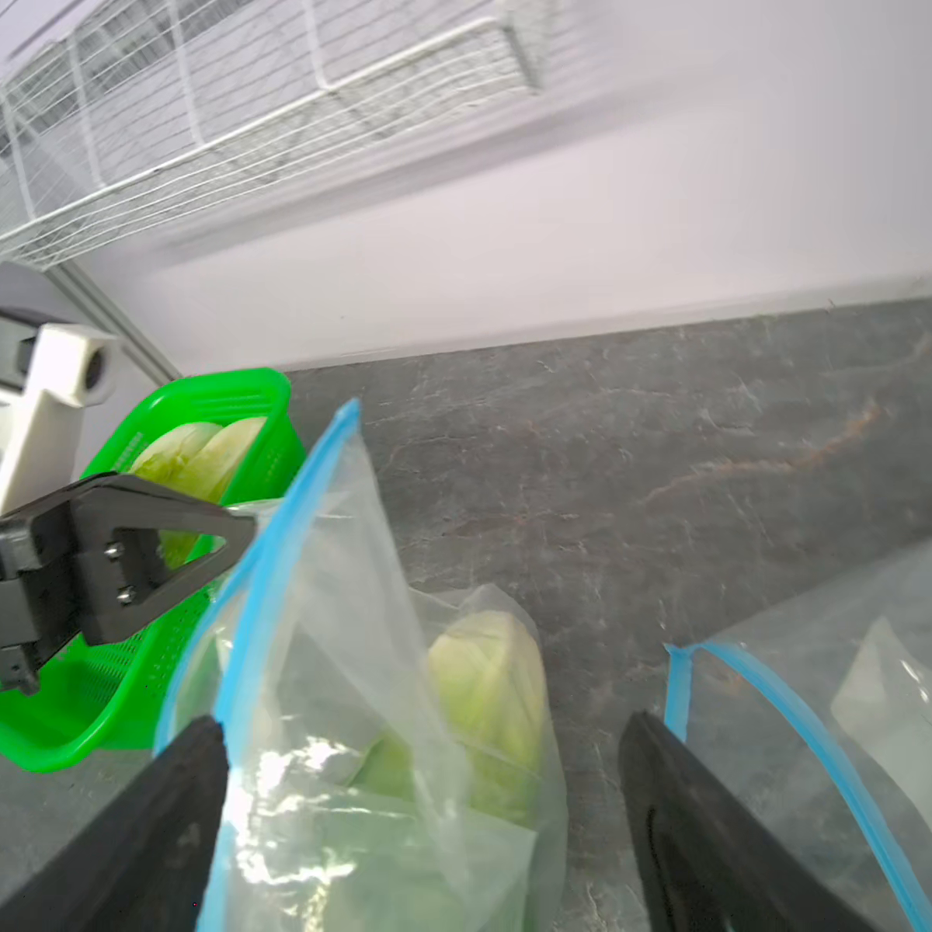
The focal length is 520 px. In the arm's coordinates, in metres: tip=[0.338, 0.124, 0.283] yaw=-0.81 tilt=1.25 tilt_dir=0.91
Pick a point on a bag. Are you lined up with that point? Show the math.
Bag: at (924, 716)
Going straight down, the gripper lands at: (626, 901)
Gap right in the picture: about 0.165 m
Gap up in the picture: about 0.066 m
Picture right, in the arm's axes = (cos(yaw), sin(yaw)) = (cos(-0.81), sin(-0.81)) = (0.689, -0.724)
Picture up, in the arm's axes = (-sin(yaw), cos(yaw)) = (0.724, 0.689)
Move = gap right * picture right + gap up * picture up = 0.165 * (0.689, -0.724) + 0.066 * (0.724, 0.689) = (0.161, -0.074) m
New position = tip + move = (0.338, 0.124) + (0.161, -0.074) = (0.499, 0.050) m
Length of the move = sqrt(0.161^2 + (-0.074)^2) = 0.177 m
Lined up (within 0.02 m)? 0.177 >= 0.02, so no
